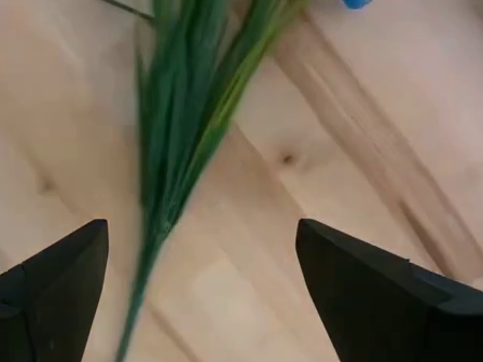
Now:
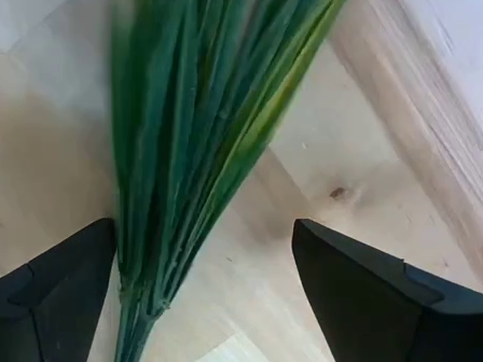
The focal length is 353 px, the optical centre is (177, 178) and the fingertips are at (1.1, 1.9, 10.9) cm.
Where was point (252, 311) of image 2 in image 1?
[234, 242]
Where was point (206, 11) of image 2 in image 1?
[193, 55]
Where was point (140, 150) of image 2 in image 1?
[157, 129]
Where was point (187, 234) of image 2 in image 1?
[180, 183]
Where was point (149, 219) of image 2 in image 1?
[159, 174]
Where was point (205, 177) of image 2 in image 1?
[190, 147]
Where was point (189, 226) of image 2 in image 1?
[181, 178]
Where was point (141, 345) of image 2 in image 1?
[156, 253]
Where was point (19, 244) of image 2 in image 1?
[84, 192]
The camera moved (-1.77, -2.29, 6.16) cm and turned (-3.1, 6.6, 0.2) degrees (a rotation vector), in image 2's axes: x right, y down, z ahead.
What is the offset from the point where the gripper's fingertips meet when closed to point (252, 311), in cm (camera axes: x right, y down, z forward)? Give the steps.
In image 1: (234, 242)
Lens distortion: small
With the camera's turn undone = (234, 242) rotated by (3.1, -6.6, -0.2) degrees = (193, 222)
Parallax in y = 222 - 311 = -89 px
Pixels from centre = 222 - 178 = 44 px
Depth = (focal length * move down - pixels from centre * move ahead) / parallax = (353 * (-2.29) - 44 * 6.16) / (-89) = (-808.37 - 271.04) / (-89) = -1079.41 / (-89) = 12.1 cm
Right of the camera = (x - centre x) * depth / focal length = (252 - 177) * 12.1 / 353 = 2.6 cm
Down from the camera = (y - centre y) * depth / focal length = (311 - 178) * 12.1 / 353 = 4.6 cm
Offset = (right, down, depth) - fingertips = (2.6, 4.6, 12.1) - (1.1, 1.9, 10.9) = (1.5, 2.7, 1.2) cm
Would closing now pinch that exact spot? no
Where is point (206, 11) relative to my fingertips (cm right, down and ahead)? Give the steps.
In image 1: (193, 55)
Lens distortion: small
With the camera's turn undone = (193, 55) rotated by (3.1, -6.6, -0.2) degrees = (152, 33)
Parallax in x = 152 - 206 = -54 px
Pixels from centre = 152 - 177 = -25 px
Depth = (focal length * move right - pixels from centre * move ahead) / parallax = (353 * (-1.77) - (-25) * 6.16) / (-54) = (-624.81 - (-154)) / (-54) = -470.81 / (-54) = 8.7 cm
Right of the camera = (x - centre x) * depth / focal length = (206 - 177) * 8.7 / 353 = 0.7 cm
Down from the camera = (y - centre y) * depth / focal length = (11 - 178) * 8.7 / 353 = -4.1 cm
Offset = (right, down, depth) - fingertips = (0.7, -4.1, 8.7) - (1.1, 1.9, 10.9) = (-0.4, -6.0, -2.2) cm
Would closing now pinch that exact spot? no
